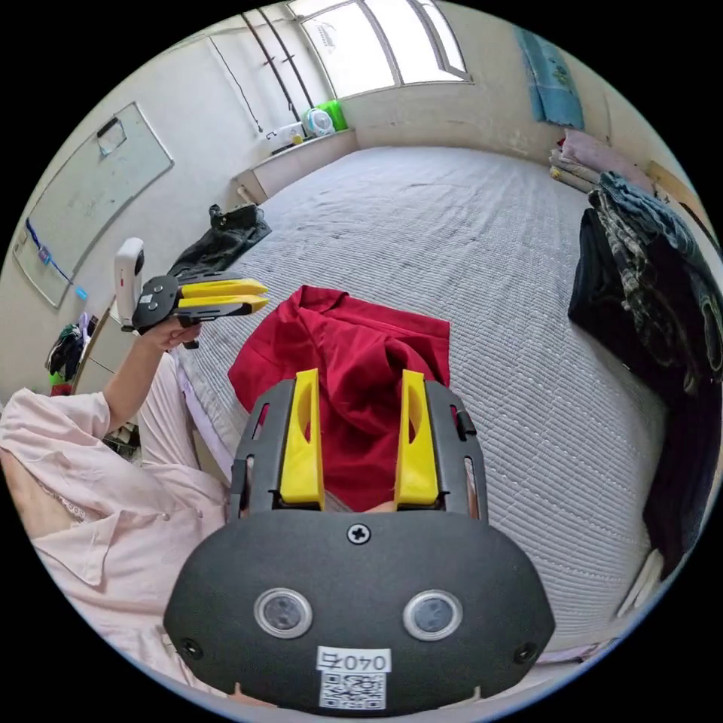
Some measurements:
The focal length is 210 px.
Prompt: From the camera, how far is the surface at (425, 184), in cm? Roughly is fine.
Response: It's 63 centimeters away.

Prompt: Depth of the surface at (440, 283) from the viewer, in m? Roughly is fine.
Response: 0.37 meters.

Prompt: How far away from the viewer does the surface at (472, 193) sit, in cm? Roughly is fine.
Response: 53 centimeters.

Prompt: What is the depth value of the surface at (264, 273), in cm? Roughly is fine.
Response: Around 54 centimeters.

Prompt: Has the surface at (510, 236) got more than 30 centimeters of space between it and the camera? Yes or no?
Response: yes

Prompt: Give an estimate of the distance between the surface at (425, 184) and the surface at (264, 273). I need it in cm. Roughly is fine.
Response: Straight line: 71 centimeters.

